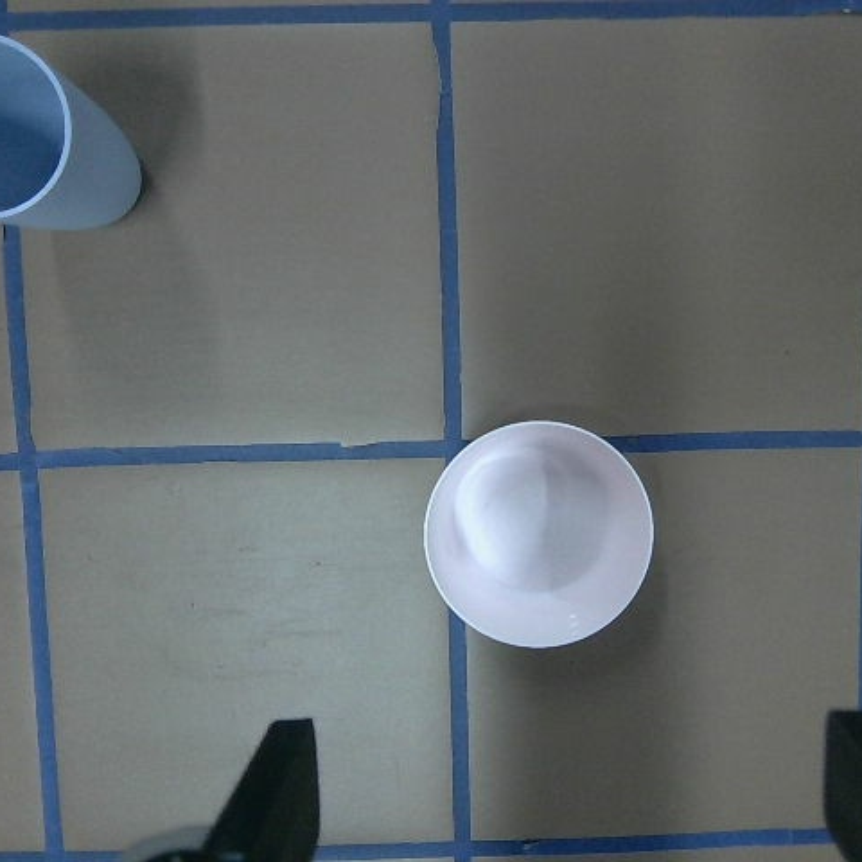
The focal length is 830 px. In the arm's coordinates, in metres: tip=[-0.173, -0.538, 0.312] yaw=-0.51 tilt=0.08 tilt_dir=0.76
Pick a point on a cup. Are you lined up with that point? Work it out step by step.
Cup: at (22, 151)
Going straight down, the gripper lands at: (514, 514)
Error right in the picture ≈ -0.257 m
Error up in the picture ≈ 0.203 m
Picture right, in the arm's axes = (cos(yaw), sin(yaw)) = (cos(-0.51), sin(-0.51)) = (0.873, -0.488)
Picture up, in the arm's axes = (-sin(yaw), cos(yaw)) = (0.488, 0.873)
Move = error right × picture right + error up × picture up = -0.257 × (0.873, -0.488) + 0.203 × (0.488, 0.873) = (-0.125, 0.303) m
Target = tip + move = (-0.173, -0.538) + (-0.125, 0.303) = (-0.298, -0.235) m
Length of the move = √((-0.125)² + 0.303²) = 0.328 m
Lined up (within 0.02 m)? 0.328 ≥ 0.02, so no
